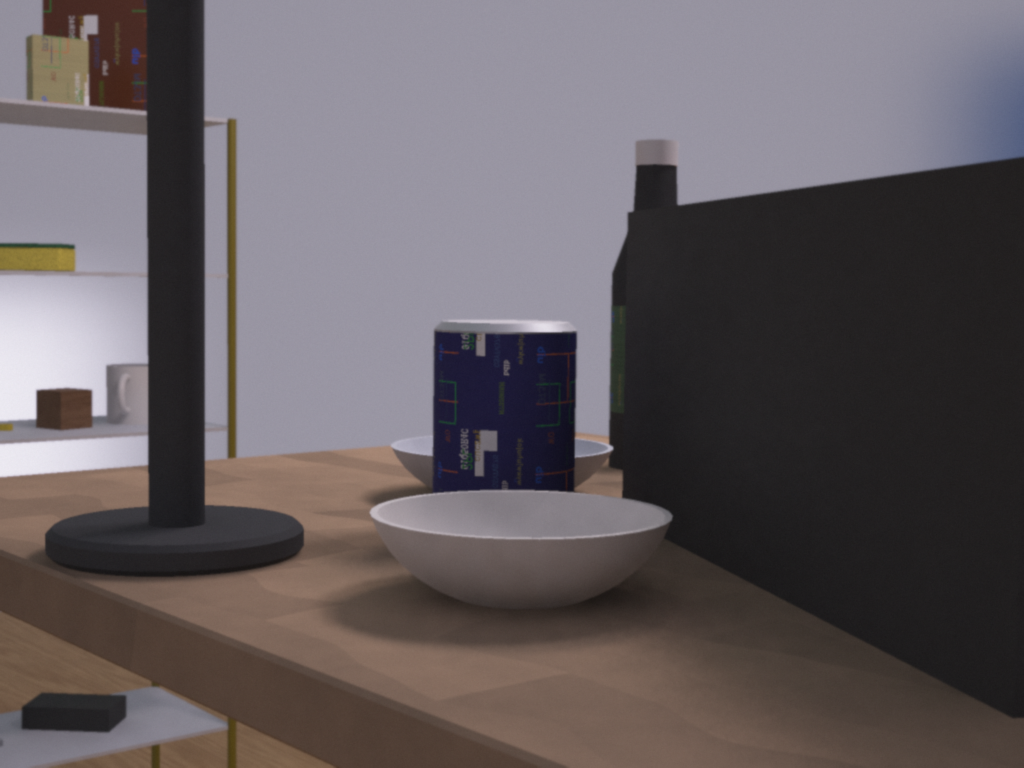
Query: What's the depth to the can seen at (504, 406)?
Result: 0.706 metres
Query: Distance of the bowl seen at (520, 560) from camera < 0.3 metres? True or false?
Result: False
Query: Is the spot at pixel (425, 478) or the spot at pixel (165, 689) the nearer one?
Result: The spot at pixel (425, 478)
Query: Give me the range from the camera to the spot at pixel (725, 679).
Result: 0.473 metres
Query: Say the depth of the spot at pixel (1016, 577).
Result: 0.433 metres
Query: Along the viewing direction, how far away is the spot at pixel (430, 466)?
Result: 0.823 metres
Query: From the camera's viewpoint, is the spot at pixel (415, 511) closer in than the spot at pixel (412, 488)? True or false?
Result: True
